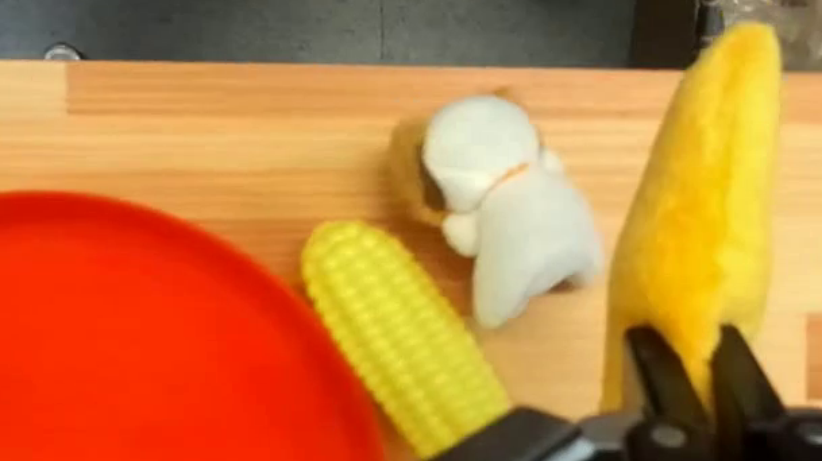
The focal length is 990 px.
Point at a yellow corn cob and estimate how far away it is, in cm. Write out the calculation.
Position in the image: (400, 334)
Edge pixels: (351, 364), (443, 296)
Span in pixels = sqrt((443 - 351)^2 + (364 - 296)^2) = 114 px
True span: about 3.2 cm
Distance from the camera = focal length * true span / span in pixels = 990 * 3.2 / 114 = 27.8 cm
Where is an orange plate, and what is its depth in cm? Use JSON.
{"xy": [39, 411], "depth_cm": 28.1}
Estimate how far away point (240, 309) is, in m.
0.29
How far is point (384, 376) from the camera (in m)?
0.27
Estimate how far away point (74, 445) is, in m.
0.28
